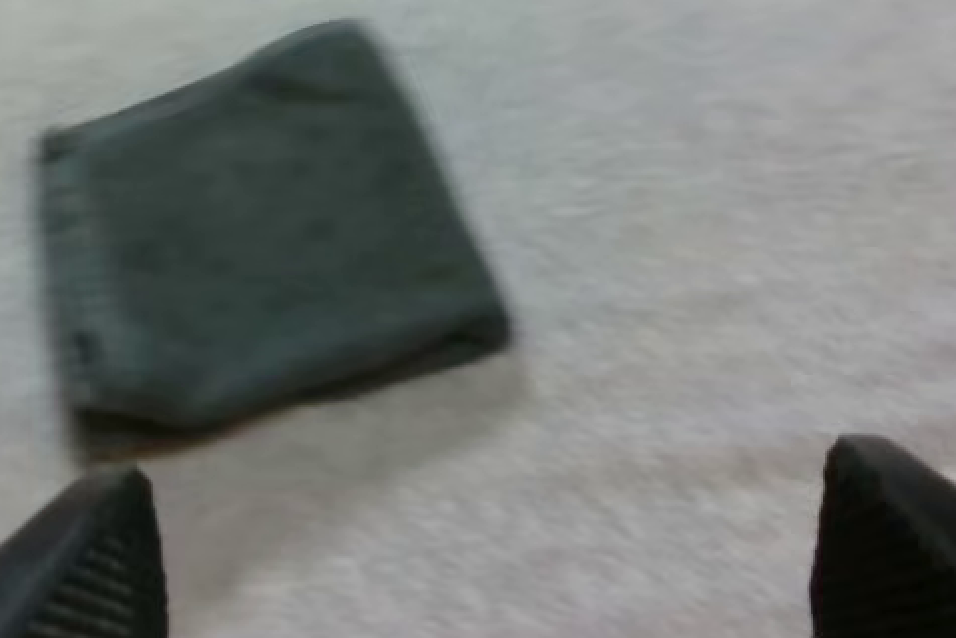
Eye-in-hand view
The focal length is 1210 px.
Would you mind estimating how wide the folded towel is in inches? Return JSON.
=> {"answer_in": 5.5}
